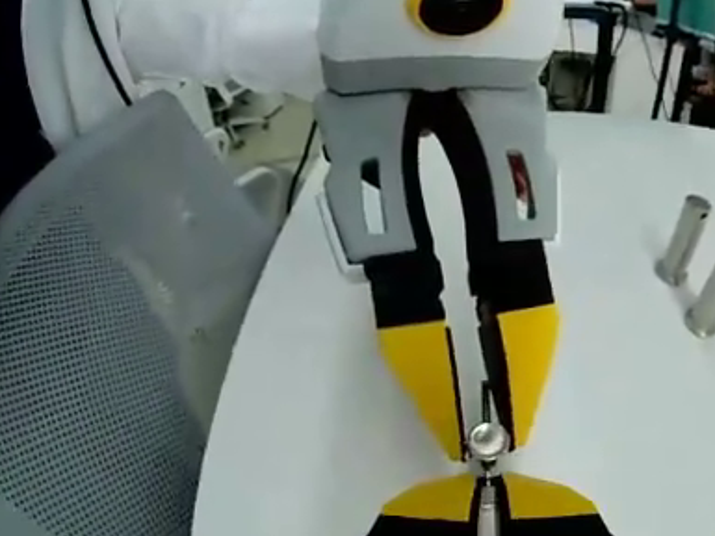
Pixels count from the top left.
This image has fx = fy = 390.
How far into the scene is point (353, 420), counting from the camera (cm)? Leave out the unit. 19.1
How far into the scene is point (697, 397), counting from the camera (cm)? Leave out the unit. 14.4
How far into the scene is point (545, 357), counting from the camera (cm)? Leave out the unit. 10.8
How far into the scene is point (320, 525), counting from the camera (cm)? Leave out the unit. 15.2
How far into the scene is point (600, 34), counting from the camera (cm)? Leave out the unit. 60.2
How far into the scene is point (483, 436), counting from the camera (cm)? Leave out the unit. 10.9
